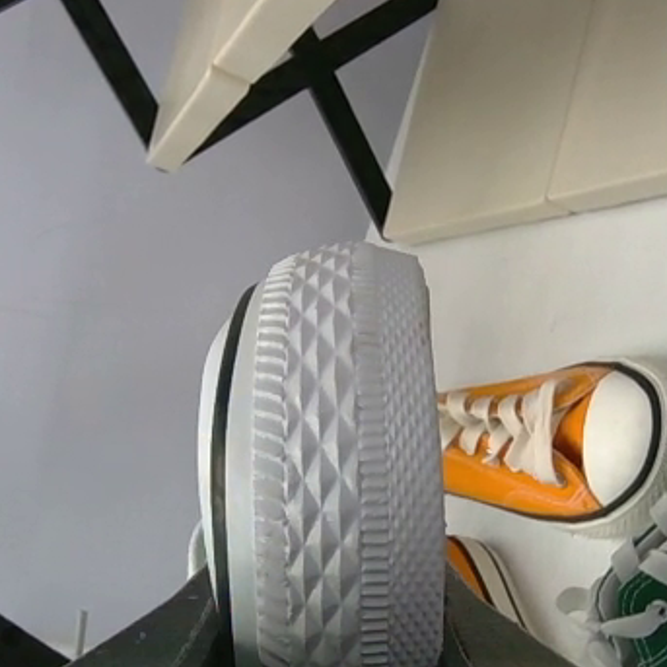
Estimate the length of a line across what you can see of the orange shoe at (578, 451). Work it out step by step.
Real span ≈ 8.3 cm
Opposite edges: (572, 366), (585, 533)
Apparent span = √((585 - 572)² + (533 - 366)²) = 168 px
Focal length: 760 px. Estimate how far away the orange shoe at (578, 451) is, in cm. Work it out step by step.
Depth = focal length · real span / apparent span = 760 · 8.3 / 168 = 37.5 cm
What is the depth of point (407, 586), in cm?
8.8
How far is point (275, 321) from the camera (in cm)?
9.6
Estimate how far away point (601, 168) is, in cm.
41.2
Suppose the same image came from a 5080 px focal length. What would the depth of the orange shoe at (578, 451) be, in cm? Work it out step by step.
Depth = focal length · real span / apparent span = 5080 · 8.3 / 168 = 251.0 cm
